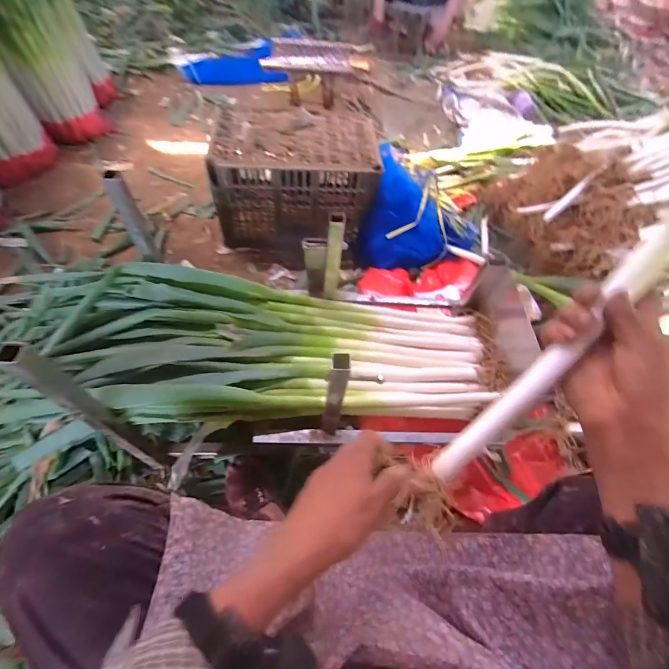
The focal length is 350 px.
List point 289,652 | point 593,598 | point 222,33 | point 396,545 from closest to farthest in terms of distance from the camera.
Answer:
point 289,652 → point 593,598 → point 396,545 → point 222,33

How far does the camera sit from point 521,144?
4.910 feet

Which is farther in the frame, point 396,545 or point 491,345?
point 491,345

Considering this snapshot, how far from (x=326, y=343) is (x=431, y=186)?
67.5cm

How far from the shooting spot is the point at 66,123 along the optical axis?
55.58 inches

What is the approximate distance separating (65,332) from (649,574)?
2.774ft

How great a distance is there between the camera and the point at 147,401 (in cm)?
57.0

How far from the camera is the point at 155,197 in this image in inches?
50.61

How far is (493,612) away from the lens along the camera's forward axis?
0.366 metres

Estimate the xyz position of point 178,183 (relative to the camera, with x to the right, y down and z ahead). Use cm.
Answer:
(-59.5, -57.7, 133.9)

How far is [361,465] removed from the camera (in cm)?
33.3

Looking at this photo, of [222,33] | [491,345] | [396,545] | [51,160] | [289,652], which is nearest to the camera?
[289,652]

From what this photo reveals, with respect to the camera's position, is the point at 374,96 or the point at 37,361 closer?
the point at 37,361

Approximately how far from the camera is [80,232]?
3.742ft

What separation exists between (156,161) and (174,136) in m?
0.184

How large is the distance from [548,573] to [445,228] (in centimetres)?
88.1

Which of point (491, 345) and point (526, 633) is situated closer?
point (526, 633)

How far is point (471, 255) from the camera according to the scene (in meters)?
1.004

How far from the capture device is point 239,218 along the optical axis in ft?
3.513

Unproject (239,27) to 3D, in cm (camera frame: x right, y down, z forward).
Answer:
(-55.4, -179.7, 205.7)

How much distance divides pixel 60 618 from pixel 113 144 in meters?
1.682

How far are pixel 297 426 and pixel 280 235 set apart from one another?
0.645m

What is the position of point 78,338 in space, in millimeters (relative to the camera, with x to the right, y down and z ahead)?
(-496, 9, 682)
